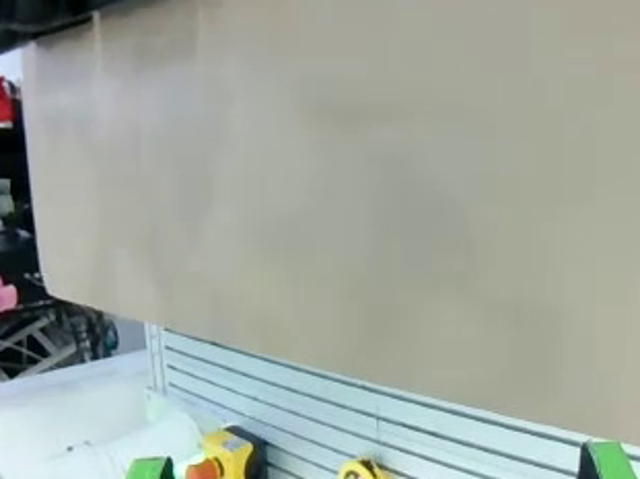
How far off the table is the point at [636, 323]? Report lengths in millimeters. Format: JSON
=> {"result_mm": 0}
